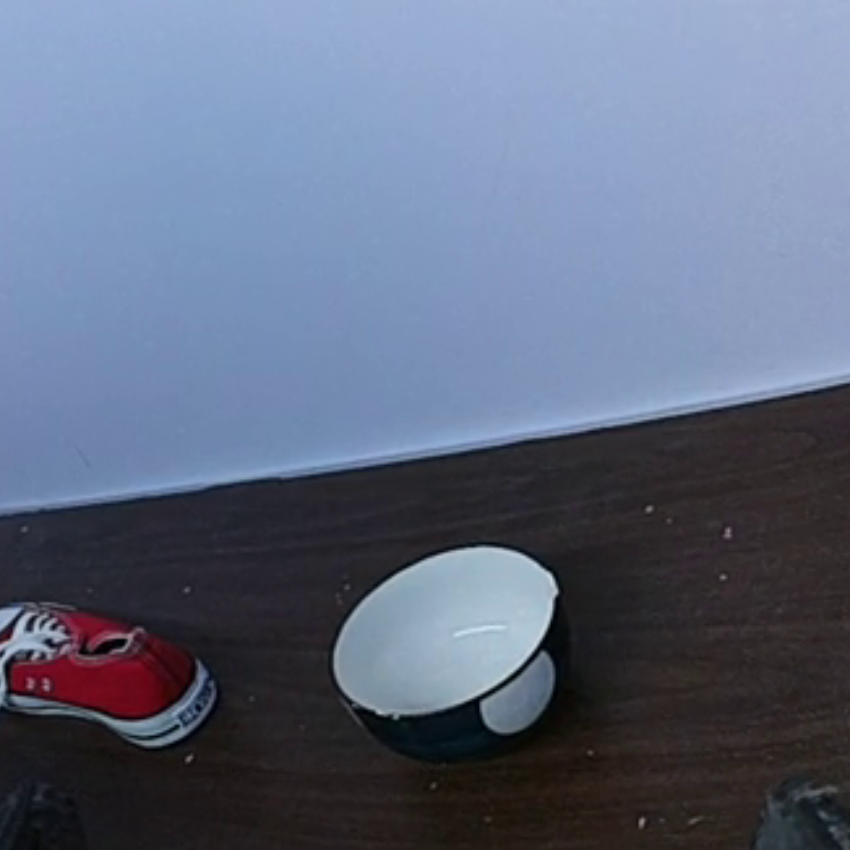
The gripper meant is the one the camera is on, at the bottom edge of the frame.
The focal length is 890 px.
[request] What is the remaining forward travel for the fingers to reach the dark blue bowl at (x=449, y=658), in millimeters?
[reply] 275 millimeters ahead.
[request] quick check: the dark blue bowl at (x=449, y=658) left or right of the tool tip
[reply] Easy: right.
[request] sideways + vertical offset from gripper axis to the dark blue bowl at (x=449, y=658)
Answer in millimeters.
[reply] It's 22 millimeters to the right and 221 millimeters down in the gripper's frame.
